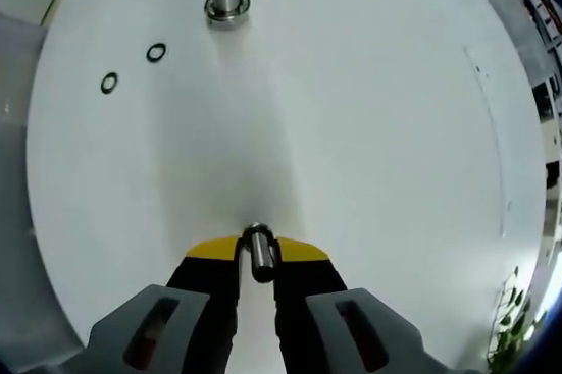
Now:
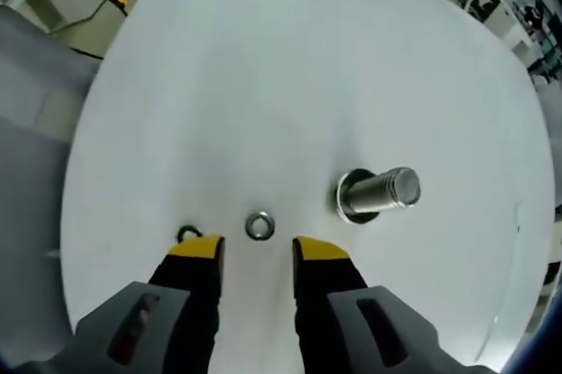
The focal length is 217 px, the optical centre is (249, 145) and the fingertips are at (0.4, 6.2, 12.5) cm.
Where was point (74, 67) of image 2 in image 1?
[32, 34]
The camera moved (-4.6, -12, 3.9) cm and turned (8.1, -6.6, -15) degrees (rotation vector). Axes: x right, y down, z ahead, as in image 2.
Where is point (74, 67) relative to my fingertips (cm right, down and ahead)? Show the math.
Match in image 1: (32, 34)
Lens distortion: too large to triangulate
Depth ≈ 16.9 cm
Right of the camera ≈ -19.3 cm
Down from the camera ≈ -8.6 cm
From the fingertips = (right, down, depth) - fingertips = (-19.3, -8.6, 16.9) - (0.4, 6.2, 12.5) = (-19.7, -14.8, 4.4) cm
Would the fingertips close on that exact spot? no
